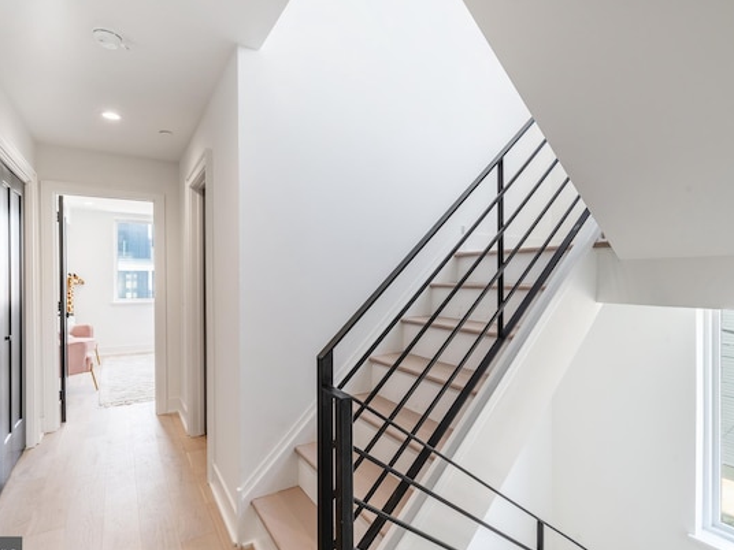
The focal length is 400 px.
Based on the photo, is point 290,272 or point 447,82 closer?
point 290,272

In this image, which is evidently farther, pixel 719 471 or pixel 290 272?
pixel 719 471

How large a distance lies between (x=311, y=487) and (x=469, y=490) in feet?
2.98

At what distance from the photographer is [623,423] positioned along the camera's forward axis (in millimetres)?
3021

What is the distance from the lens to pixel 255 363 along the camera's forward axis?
82.0 inches

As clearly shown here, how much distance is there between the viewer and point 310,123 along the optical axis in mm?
2244

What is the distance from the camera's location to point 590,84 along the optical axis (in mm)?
1091

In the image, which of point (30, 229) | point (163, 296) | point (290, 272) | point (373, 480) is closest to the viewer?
point (373, 480)

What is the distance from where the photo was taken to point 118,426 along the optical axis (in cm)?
367

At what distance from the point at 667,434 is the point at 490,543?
167cm

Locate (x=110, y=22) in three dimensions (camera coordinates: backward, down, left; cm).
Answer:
(-187, -118, 120)

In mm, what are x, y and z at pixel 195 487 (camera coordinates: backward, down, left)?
(-2621, 1388, 1122)

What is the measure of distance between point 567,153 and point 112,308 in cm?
758

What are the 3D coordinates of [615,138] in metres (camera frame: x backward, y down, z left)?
(-1.20, -0.40, -0.74)

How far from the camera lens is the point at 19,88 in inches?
98.4

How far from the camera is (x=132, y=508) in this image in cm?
236

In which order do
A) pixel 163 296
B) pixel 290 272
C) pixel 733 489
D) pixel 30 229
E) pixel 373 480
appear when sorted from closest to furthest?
1. pixel 373 480
2. pixel 290 272
3. pixel 733 489
4. pixel 30 229
5. pixel 163 296

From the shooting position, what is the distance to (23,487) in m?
2.60

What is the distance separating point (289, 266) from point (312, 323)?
35 centimetres

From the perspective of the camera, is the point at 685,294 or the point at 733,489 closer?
the point at 685,294

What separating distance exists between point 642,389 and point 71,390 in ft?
19.2

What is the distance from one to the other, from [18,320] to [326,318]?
2.49 meters

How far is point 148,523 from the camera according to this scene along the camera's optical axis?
7.30 ft
